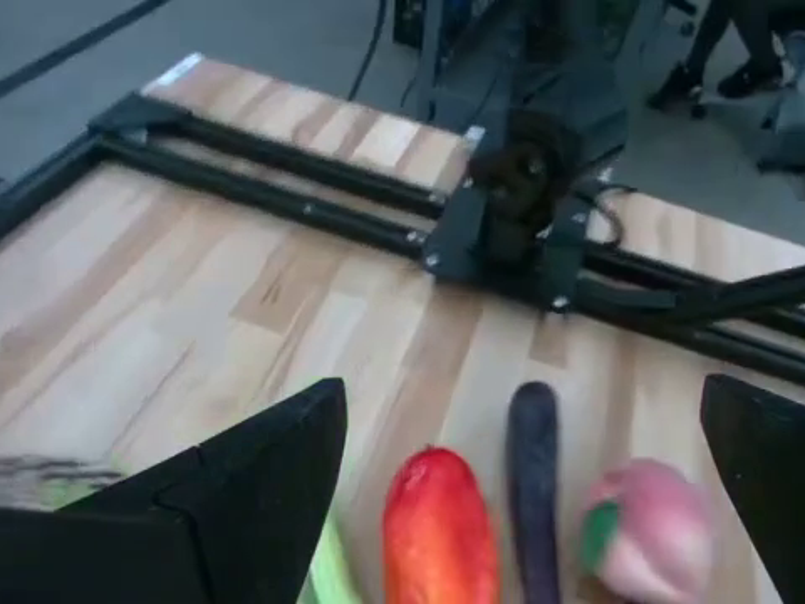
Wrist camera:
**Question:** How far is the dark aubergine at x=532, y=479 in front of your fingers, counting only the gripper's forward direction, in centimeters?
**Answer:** 18.2

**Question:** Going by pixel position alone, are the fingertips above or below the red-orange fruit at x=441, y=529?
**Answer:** above

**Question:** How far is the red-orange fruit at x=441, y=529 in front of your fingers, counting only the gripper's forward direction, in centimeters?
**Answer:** 12.7

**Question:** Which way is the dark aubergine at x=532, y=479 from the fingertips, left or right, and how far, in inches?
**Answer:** right: 1.0

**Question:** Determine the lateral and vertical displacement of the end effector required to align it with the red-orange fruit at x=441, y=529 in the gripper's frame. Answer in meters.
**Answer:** left: 0.028 / down: 0.148

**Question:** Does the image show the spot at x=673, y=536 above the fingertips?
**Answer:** no

